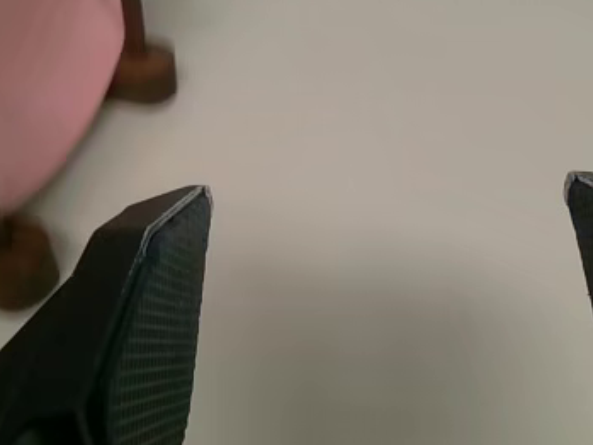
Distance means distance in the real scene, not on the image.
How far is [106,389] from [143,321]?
10mm

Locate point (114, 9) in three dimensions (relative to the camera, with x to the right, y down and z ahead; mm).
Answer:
(-71, -83, 258)

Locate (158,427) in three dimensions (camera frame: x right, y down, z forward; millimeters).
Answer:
(-15, 22, 76)

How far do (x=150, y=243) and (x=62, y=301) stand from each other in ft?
0.037

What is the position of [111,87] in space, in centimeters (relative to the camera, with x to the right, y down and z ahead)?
(-7.3, -5.4, 26.7)

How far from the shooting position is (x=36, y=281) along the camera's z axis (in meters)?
0.208

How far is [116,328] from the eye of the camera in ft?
0.216

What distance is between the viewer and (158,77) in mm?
264

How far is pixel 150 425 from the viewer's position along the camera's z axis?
0.073 meters

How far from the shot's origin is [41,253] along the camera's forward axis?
0.685ft

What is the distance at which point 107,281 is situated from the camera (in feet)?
0.232

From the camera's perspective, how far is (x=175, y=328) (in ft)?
0.272

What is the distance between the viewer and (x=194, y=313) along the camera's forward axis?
3.65 inches

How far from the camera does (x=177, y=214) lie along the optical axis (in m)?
0.085
